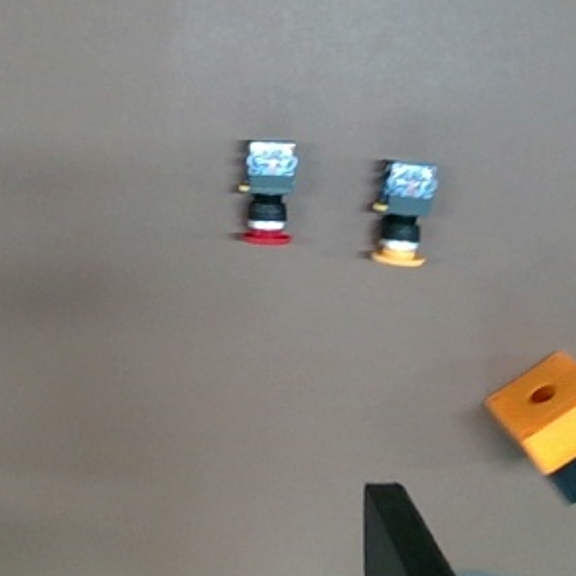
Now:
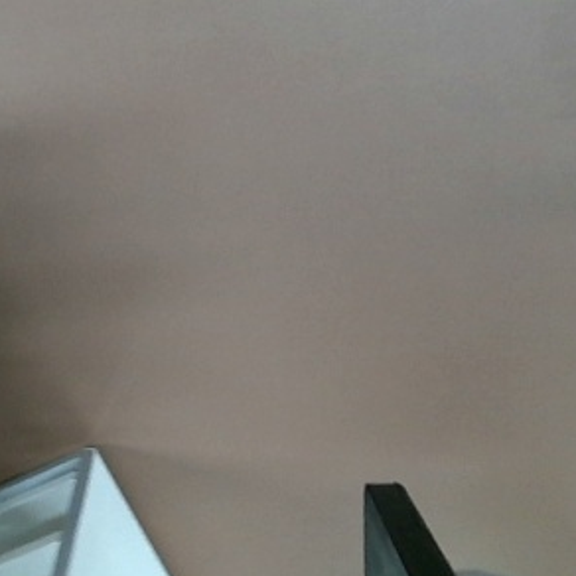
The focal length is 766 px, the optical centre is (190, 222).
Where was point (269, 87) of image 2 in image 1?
out of view
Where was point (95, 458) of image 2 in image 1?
out of view
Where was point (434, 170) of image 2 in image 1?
[89, 258]
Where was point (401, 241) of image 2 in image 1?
[55, 311]
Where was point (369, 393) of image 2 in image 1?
[14, 436]
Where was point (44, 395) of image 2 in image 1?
out of view
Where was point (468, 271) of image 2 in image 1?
[107, 347]
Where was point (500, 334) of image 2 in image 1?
[128, 407]
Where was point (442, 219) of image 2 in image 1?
[91, 300]
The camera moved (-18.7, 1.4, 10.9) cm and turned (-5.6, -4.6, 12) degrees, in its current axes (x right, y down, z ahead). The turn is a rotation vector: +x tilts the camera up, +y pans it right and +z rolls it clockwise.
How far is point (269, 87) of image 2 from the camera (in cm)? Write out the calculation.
Same point in image 1: out of view, so can't triangulate
Depth ≈ 48.0 cm
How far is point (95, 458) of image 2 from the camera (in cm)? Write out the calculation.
Same point in image 1: out of view, so can't triangulate
Depth ≈ 53.9 cm
